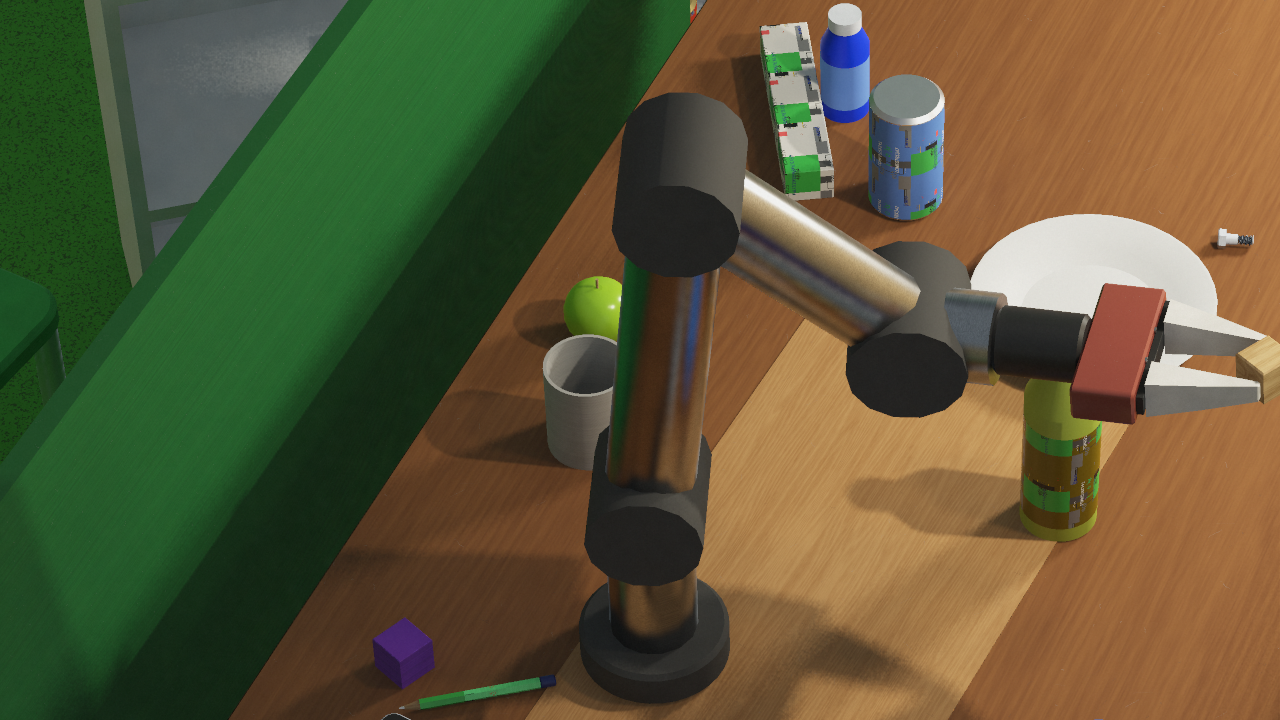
Q: Say whether the block at (403, 653) is located less than 30 ft from the camera that shot this. True or false?
A: True
Q: What is the depth value of the pencil at (482, 693)? Report lengths in feet.
A: Approx. 12.0 ft
Q: I need to know if the bottle at (845, 65) is closer than 7.5 ft to the camera. True or false?
A: False
Q: If I drew a straight line from pixel (616, 486) to the pencil at (482, 693), how long would it be? Report lengths in feet.
A: Approx. 0.8 ft
Q: Estimate how far from the lens pixel (1140, 710) is. Report lengths in feet.
A: Approx. 11.9 ft
Q: Please estimate how far the block at (403, 653) lies from the bottle at (845, 65). Report lengths in feet.
A: Approx. 2.5 ft
Q: Measure the straight-line distance from pixel (725, 304) to pixel (871, 133). Report lengths in feet.
A: Approx. 0.7 ft
